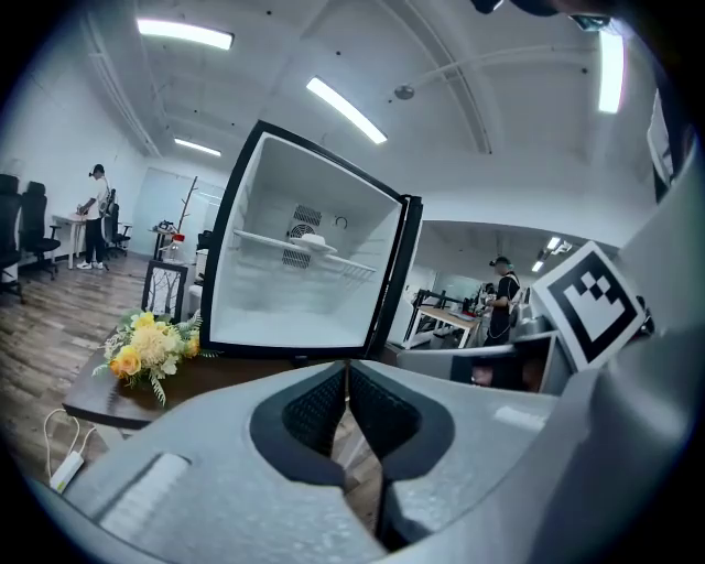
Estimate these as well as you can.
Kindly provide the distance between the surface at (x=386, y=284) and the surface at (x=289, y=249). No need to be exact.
31 centimeters
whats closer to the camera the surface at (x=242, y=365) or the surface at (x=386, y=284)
the surface at (x=242, y=365)
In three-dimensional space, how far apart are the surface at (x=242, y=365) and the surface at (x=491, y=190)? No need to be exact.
352 centimeters
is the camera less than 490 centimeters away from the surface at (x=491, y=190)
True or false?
true
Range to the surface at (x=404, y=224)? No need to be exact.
42 centimeters
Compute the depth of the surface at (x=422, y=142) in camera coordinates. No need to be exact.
196 centimeters
